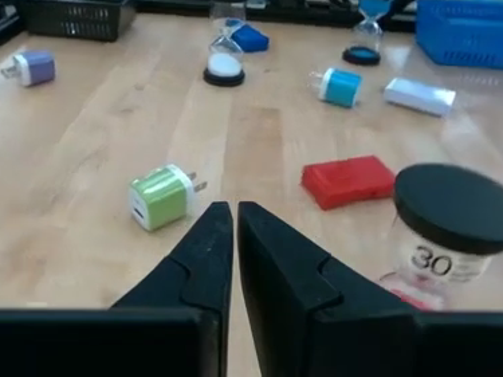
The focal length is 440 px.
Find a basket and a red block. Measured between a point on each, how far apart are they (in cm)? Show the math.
Basket: at (474, 34), depth ≈ 50.6 cm
Red block: at (354, 180), depth ≈ 30.7 cm
Offset across the image ≈ 26.6 cm
Depth offset = 50.6 - 30.7 = 19.9 cm
Total distance = √(offset across the image² + depth offset²) = √(26.6² + 19.9²) = 33.2 cm
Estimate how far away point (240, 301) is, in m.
0.236
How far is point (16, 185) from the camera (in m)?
0.315
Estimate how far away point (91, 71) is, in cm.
48.8
